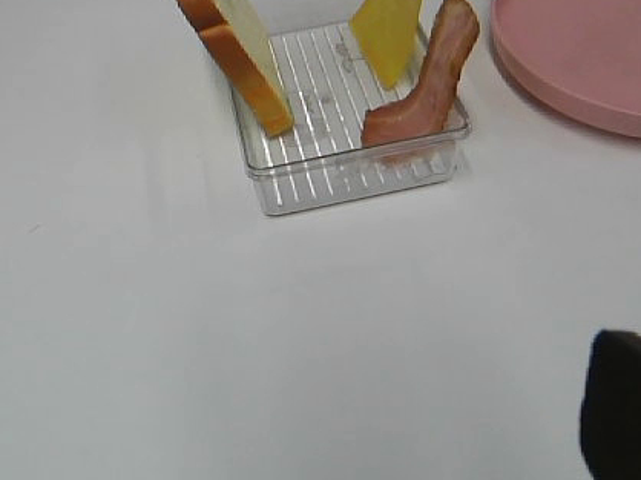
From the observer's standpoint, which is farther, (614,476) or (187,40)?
(187,40)

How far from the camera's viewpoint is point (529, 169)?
1.566ft

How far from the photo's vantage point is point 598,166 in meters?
0.48

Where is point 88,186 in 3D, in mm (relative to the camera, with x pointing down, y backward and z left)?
(-35, -483, 151)

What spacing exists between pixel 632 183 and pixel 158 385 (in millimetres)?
301

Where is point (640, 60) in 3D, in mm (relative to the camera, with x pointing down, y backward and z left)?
(-123, -525, -217)

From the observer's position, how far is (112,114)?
1.713 ft

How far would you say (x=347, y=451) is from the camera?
1.230ft

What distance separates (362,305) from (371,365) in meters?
0.04

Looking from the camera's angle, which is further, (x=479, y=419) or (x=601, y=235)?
(x=601, y=235)

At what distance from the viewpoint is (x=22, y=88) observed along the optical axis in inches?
21.36

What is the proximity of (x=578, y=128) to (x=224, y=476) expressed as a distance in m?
0.31

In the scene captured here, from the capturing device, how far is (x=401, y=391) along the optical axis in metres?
0.39

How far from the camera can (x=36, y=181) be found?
19.15 inches

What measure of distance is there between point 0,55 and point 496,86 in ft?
1.22

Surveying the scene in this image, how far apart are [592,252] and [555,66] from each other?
152 millimetres

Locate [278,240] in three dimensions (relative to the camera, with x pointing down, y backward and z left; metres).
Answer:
(0.000, -0.452, 0.025)

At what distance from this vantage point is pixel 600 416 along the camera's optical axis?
0.12 metres

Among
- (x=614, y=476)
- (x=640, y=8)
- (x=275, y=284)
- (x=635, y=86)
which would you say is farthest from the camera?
(x=640, y=8)

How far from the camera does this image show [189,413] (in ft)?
1.28

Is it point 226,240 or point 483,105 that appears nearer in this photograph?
point 226,240

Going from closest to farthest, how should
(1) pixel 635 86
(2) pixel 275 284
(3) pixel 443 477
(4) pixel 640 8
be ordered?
(3) pixel 443 477
(2) pixel 275 284
(1) pixel 635 86
(4) pixel 640 8

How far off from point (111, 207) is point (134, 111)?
0.288ft
